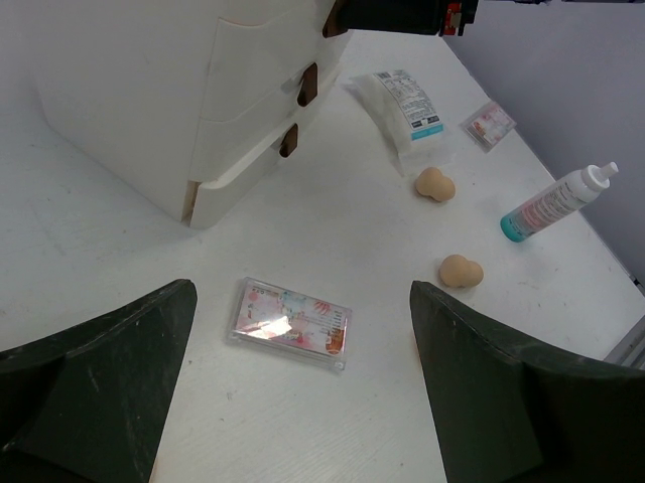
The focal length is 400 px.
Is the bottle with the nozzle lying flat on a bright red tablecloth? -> No, the surface under the bottle is white, not bright red.
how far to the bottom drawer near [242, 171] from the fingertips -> approx 234 mm
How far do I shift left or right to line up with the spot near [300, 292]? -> Probably 10 mm left.
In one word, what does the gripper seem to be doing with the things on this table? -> Tidying
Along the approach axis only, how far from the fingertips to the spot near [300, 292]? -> Around 142 mm to go.
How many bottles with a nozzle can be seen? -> There is one bottle with a nozzle.
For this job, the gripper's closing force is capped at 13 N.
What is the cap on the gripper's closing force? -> 13 N
